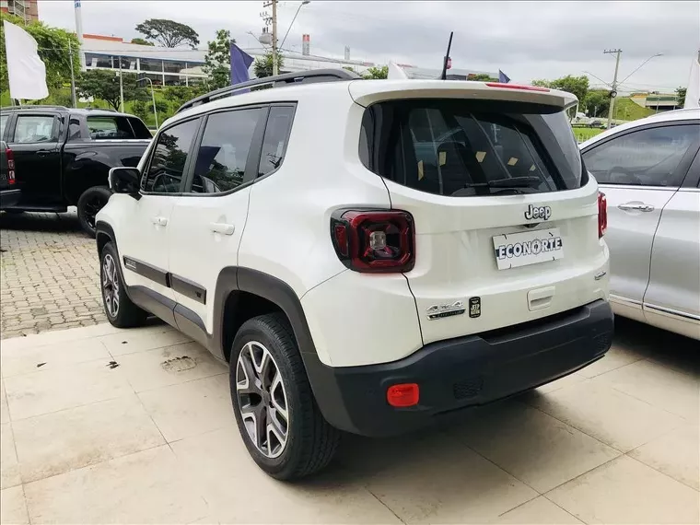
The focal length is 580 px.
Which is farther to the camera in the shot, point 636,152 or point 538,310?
point 636,152

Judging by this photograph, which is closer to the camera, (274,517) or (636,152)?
(274,517)

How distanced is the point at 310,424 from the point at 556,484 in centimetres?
116

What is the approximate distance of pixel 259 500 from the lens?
2.53 metres

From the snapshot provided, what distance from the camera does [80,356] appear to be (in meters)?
4.23

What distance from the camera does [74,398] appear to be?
3572 millimetres

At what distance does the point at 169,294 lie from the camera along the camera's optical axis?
3625 mm

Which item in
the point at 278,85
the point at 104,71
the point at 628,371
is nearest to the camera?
the point at 278,85

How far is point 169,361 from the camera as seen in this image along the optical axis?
13.5 feet

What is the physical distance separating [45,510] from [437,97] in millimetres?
2414

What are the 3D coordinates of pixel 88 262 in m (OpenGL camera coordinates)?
(-3.29, -0.01, -7.29)

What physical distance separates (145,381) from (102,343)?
93cm

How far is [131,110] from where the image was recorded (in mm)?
58312

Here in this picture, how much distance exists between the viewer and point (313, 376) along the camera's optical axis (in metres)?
2.25

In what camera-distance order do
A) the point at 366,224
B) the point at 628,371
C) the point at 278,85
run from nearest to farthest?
the point at 366,224 → the point at 278,85 → the point at 628,371

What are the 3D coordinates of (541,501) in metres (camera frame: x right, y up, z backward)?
(0.82, -1.02, -2.48)

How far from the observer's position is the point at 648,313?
3.90 meters

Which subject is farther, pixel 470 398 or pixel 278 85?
pixel 278 85

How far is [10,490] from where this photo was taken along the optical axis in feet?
8.72

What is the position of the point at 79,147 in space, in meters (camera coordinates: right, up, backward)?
(-4.05, 1.72, -8.68)

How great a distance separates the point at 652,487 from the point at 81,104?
6514cm

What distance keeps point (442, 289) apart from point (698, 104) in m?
8.01

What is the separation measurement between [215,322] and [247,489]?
0.85m
